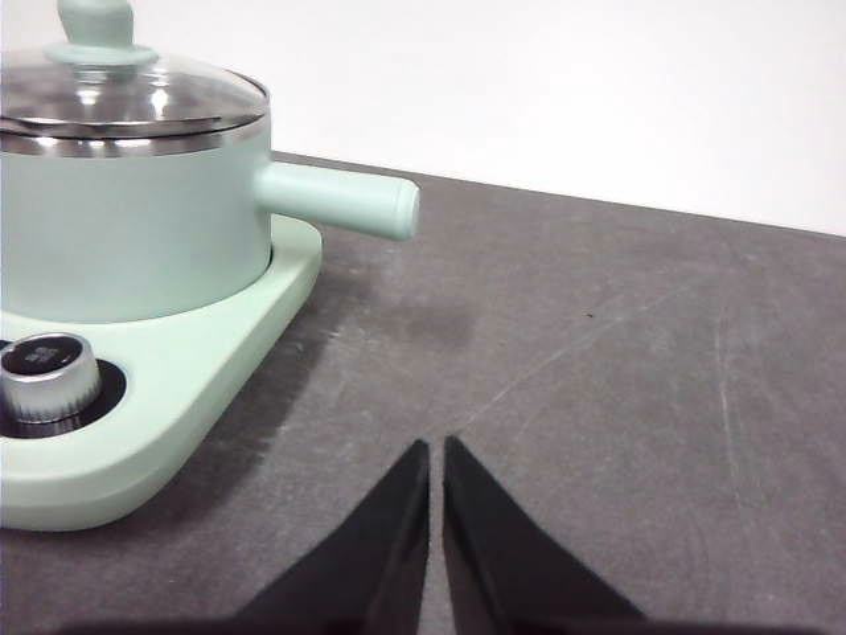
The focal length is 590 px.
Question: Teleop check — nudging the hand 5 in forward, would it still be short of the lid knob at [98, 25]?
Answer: Yep

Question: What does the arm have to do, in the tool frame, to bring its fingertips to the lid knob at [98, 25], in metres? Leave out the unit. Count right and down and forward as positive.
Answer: -0.155, -0.097, 0.200

